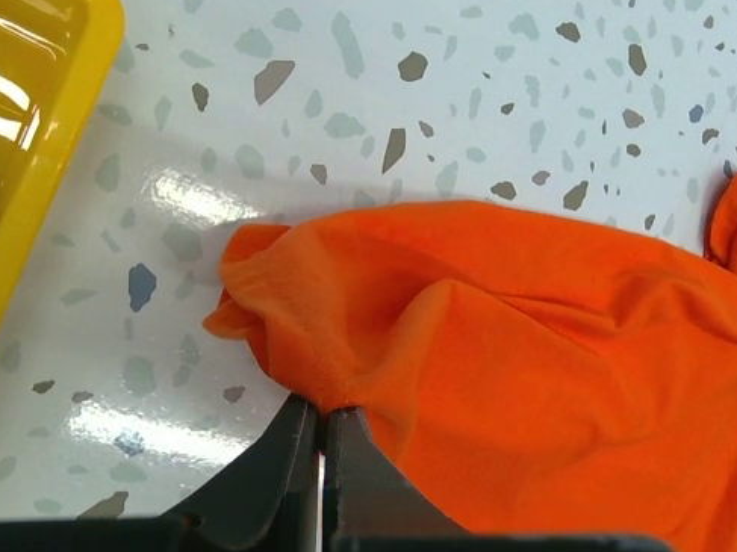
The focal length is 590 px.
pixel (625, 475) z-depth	41.6 centimeters
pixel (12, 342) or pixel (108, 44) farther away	pixel (12, 342)
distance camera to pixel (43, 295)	25.0 centimeters
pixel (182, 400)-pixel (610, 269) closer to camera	pixel (182, 400)
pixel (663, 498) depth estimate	43.9 centimeters
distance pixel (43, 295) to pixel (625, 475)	38.8 centimeters
